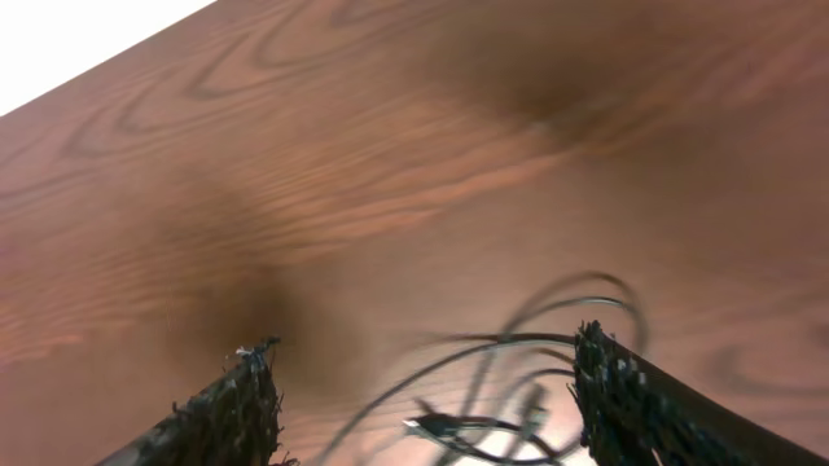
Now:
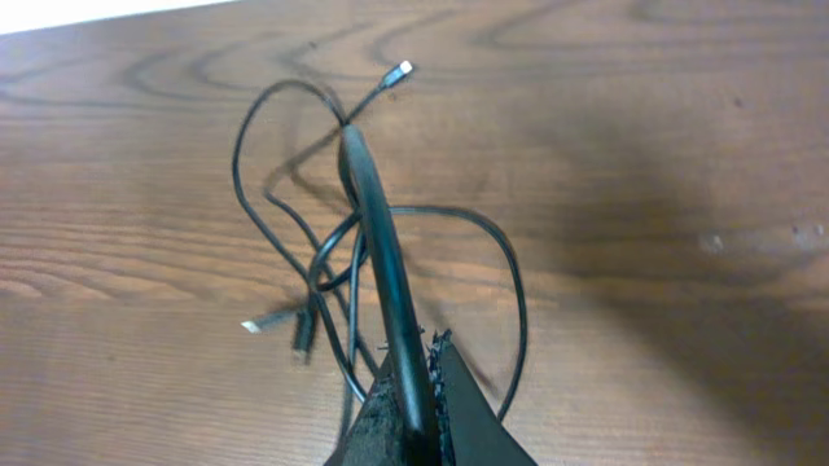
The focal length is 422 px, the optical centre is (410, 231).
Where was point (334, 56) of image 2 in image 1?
[227, 74]
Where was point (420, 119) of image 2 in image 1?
[310, 104]
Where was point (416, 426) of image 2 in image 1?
on the gripper
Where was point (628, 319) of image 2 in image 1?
[494, 202]
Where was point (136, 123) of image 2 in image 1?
[97, 184]
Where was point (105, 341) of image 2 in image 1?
[149, 350]
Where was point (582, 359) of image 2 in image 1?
[470, 240]
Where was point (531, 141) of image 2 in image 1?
[395, 93]
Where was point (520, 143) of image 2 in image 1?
[387, 97]
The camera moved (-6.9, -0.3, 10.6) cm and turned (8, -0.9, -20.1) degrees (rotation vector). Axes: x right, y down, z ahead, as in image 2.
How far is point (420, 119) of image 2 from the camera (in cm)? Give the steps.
In image 1: (310, 104)
Lens distortion: small
Corrected for the turn = (310, 104) rotated by (-8, 0.9, 20.1) degrees = (358, 141)
Disparity in x = 358 - 420 = -62 px
Pixels from centre = 358 - 410 = -52 px
Depth = (focal length * move right - pixels from centre * move ahead) / disparity = (422 * (-6.9) - (-52) * 10.6) / (-62) = (-2911.8 - (-551.2)) / (-62) = -2360.6 / (-62) = 38.1 cm
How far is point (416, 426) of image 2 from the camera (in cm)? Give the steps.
In image 1: it moves with the camera, so can't triangulate
Estimated depth ≈ 6.6 cm
